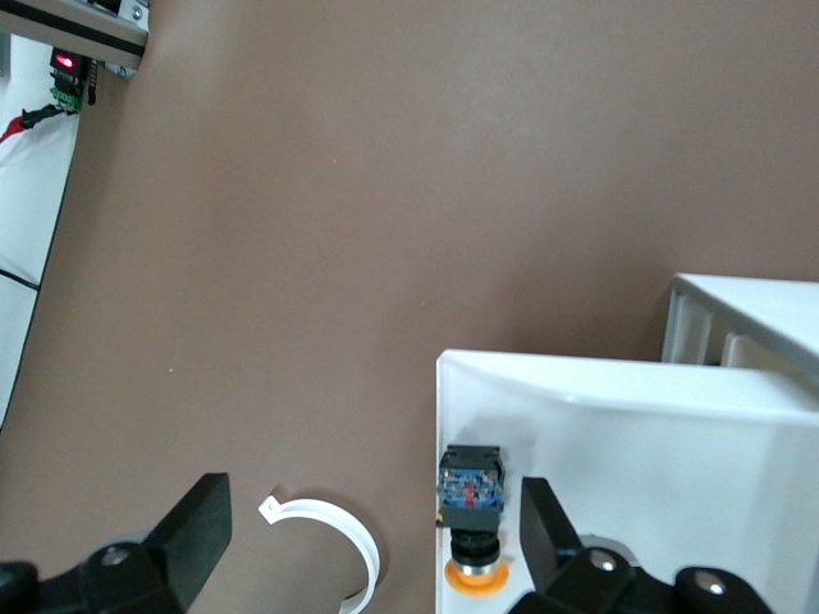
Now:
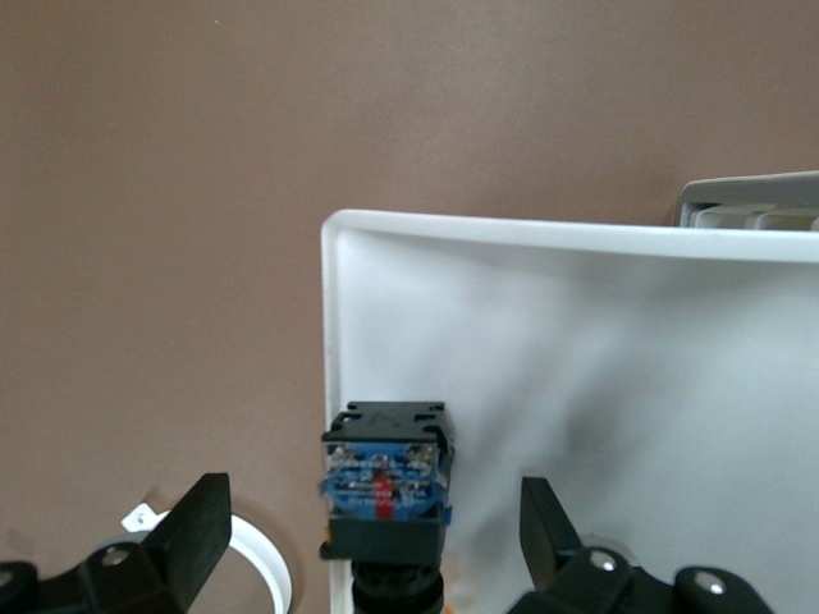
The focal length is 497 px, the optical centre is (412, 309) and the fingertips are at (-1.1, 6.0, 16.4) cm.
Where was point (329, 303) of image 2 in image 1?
[439, 396]
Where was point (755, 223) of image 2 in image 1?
[708, 320]
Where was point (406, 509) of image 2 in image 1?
[481, 502]
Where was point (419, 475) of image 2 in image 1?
[487, 485]
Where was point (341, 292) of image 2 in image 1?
[446, 390]
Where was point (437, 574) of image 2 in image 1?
[496, 538]
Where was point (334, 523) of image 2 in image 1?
[444, 509]
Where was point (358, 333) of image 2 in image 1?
[455, 410]
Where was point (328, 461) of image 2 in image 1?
[440, 477]
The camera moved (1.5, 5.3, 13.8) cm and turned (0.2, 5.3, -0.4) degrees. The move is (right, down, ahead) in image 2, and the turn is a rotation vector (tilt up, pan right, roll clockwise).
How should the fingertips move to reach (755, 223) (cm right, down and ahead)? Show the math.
Match in image 1: (708, 320)
Lens distortion: small
Corrected for the turn = (708, 320) rotated by (-0.2, -5.3, 0.4) degrees = (649, 323)
Parallax in x = 649 - 755 = -106 px
Pixels from centre = 649 - 412 = 237 px
Depth = (focal length · move right - pixels from centre · move ahead) / parallax = (497 · 1.5 - 237 · 13.8) / (-106) = (745.5 - 3270.6) / (-106) = -2525.1 / (-106) = 23.8 cm
Right of the camera ≈ 16.6 cm
Down from the camera ≈ -4.2 cm
Offset = (right, down, depth) - fingertips = (16.6, -4.2, 23.8) - (-1.1, 6.0, 16.4) = (17.7, -10.2, 7.4) cm
Between the fingers? no
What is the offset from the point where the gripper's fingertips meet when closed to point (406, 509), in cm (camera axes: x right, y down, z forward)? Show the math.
Match in image 1: (481, 502)
Lens distortion: small, but there's too little parallax to triangulate reliably
Estimated depth ≈ 14.3 cm
Right of the camera = (x - centre x) · depth / focal length = (406 - 412) · 14.3 / 497 = -0.2 cm
Down from the camera = (y - centre y) · depth / focal length = (509 - 309) · 14.3 / 497 = 5.8 cm
Offset = (right, down, depth) - fingertips = (-0.2, 5.8, 14.3) - (-1.1, 6.0, 16.4) = (0.9, -0.2, -2.1) cm
Between the fingers? yes
